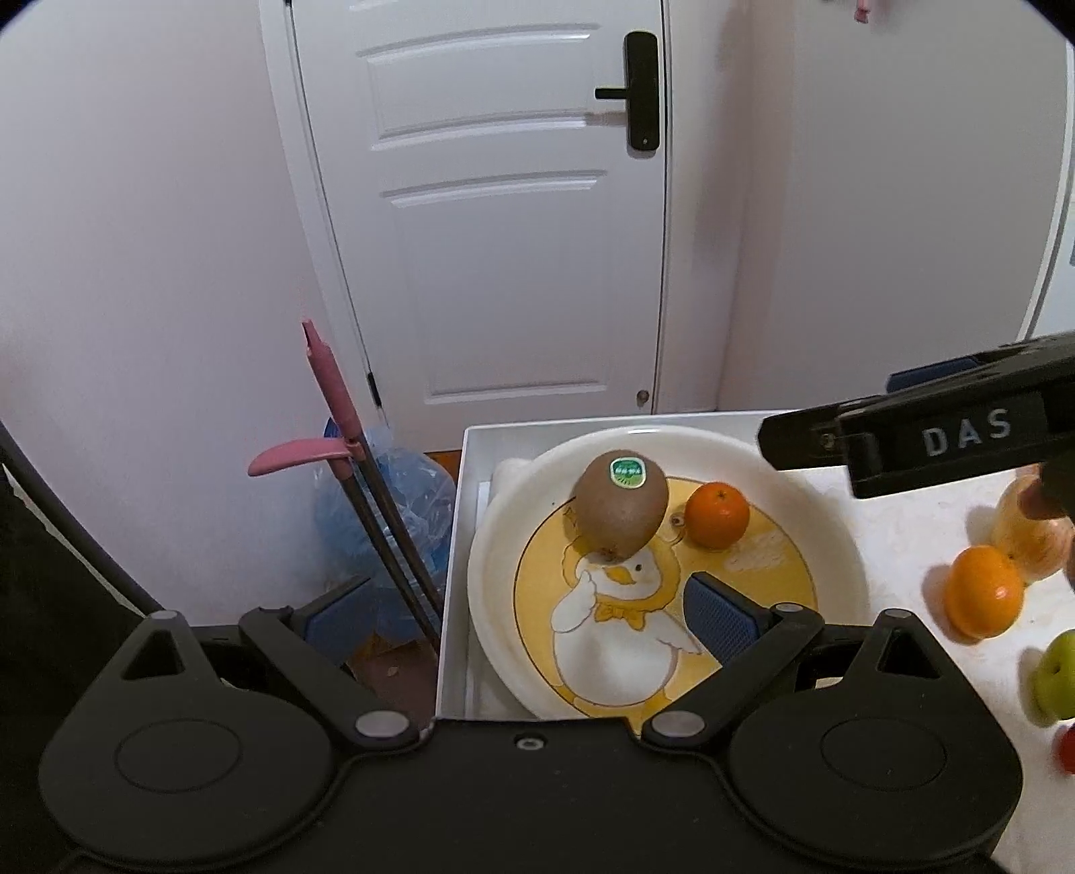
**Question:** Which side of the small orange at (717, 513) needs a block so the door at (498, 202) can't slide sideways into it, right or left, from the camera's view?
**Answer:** Left.

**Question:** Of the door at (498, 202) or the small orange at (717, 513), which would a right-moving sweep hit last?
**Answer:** The small orange.

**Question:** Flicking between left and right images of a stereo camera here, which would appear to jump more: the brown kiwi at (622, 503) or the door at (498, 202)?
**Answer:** The brown kiwi.

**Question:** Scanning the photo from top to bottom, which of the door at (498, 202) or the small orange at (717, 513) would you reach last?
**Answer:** The small orange.

